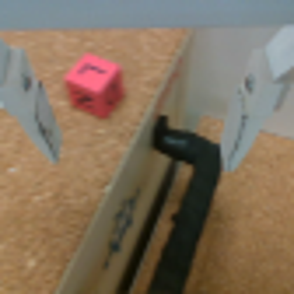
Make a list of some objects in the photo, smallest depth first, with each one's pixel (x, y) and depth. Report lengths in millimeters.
- pink cube: [96, 85], 293 mm
- black curved handle: [201, 155], 374 mm

